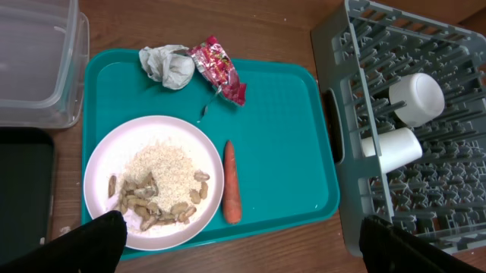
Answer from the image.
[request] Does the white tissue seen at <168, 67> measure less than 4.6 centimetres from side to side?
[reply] no
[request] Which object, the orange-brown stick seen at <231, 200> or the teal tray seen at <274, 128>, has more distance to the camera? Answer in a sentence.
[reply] Of the orange-brown stick seen at <231, 200> and the teal tray seen at <274, 128>, the camera is farther from the teal tray.
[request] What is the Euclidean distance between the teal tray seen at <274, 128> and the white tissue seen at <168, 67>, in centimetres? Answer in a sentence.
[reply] The real-world distance between the teal tray seen at <274, 128> and the white tissue seen at <168, 67> is approximately 21.4 centimetres.
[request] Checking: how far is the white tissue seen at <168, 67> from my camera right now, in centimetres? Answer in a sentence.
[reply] Along the camera's viewing axis, the white tissue seen at <168, 67> is 35.9 centimetres out.
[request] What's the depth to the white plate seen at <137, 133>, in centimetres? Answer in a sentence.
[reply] The camera sees the white plate seen at <137, 133> at a depth of 35.8 centimetres.
